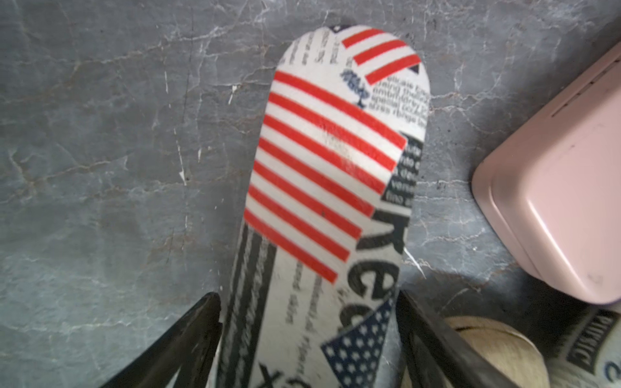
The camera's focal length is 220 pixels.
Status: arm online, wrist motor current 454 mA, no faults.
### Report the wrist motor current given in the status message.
The wrist motor current is 454 mA.

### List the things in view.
Flag-and-newsprint patterned case, pink object, round-ended tan object, dark object with white lettering, black gripper fingers, grey surface

### Tell me the distance from the viewpoint to the flag case at 336,168.
6.4cm

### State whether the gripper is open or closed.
Partly open, around an object

### Of the spot at 334,151 and the spot at 150,304, which lies nearer to the camera?
the spot at 334,151

### What's the depth to the spot at 510,275?
11.7cm

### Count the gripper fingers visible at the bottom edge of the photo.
There are two gripper fingers visible.

### What's the depth to the spot at 520,199?
9.0cm

